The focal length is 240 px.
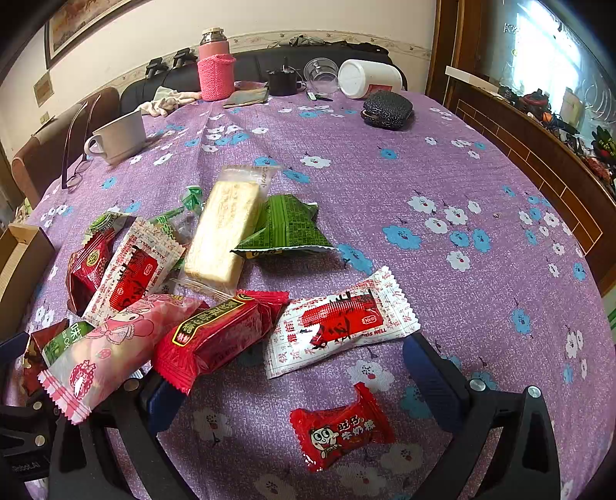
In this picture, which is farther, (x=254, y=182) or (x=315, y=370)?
(x=254, y=182)

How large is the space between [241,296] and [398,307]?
79 millimetres

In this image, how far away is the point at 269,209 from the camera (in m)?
0.13

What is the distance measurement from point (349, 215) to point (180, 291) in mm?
127

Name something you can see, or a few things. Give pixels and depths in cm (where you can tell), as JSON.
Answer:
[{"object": "wooden ledge", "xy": [539, 153]}, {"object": "pink packet", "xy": [115, 346], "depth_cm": 5.6}, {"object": "small red candy", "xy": [342, 427], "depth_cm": 7.6}, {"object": "white-and-red packet", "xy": [339, 319], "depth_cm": 10.7}, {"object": "red packet", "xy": [219, 334], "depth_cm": 7.9}]

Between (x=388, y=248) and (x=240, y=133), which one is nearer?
(x=388, y=248)

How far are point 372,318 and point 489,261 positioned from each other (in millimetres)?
122

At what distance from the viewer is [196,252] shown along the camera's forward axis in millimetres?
132

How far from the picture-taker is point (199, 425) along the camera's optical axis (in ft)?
0.28

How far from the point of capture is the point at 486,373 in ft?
0.31

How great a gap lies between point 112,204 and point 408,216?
0.969 ft

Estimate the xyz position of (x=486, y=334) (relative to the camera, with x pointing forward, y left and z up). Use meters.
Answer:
(0.111, -0.114, -0.043)

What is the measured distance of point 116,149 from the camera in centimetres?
23.0

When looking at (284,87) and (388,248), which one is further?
(284,87)

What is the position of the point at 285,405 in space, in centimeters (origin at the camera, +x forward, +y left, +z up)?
(9.6, 0.9, -6.5)

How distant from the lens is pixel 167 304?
0.264ft

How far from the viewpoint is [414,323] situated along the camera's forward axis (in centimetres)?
11.0

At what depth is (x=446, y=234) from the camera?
161mm
